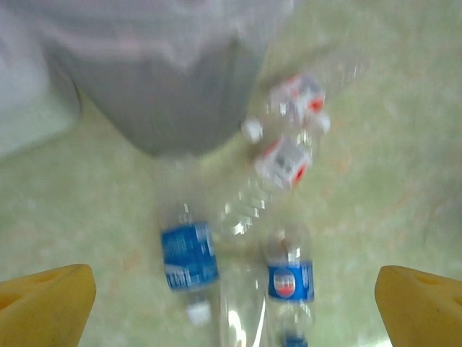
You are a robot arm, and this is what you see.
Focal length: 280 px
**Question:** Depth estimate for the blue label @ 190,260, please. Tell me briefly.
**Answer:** Close to 32.5 cm.

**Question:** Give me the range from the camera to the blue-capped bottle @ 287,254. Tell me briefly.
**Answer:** Roughly 35.6 cm from the viewpoint.

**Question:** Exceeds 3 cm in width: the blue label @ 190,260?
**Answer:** Yes

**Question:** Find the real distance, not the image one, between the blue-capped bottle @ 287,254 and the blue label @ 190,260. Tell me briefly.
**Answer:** That's roughly 12.2 cm.

